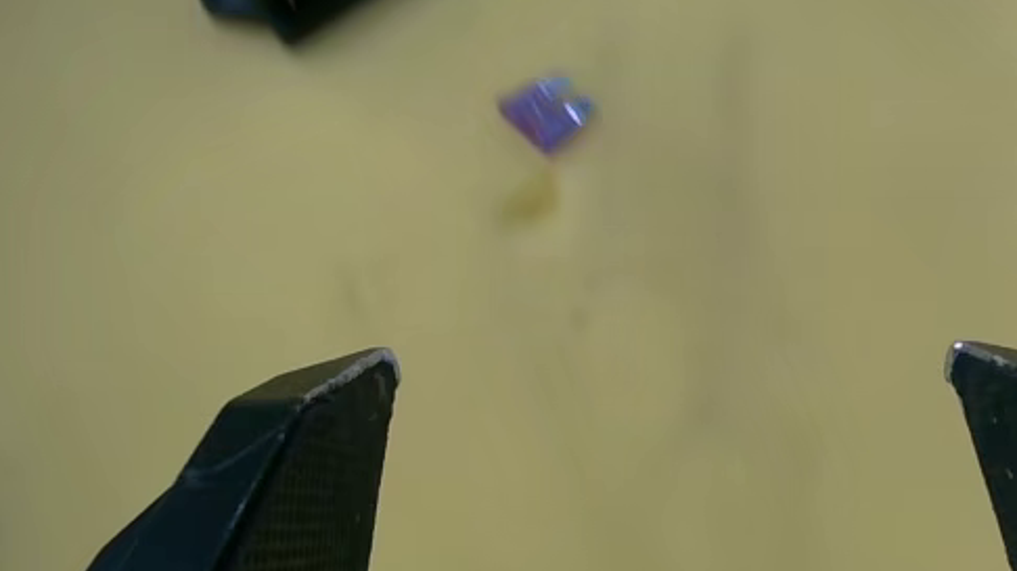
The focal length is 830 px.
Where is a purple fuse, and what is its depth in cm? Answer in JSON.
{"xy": [549, 113], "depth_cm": 19.1}
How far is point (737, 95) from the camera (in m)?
0.187
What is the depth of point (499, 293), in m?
0.176
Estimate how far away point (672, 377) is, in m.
0.164
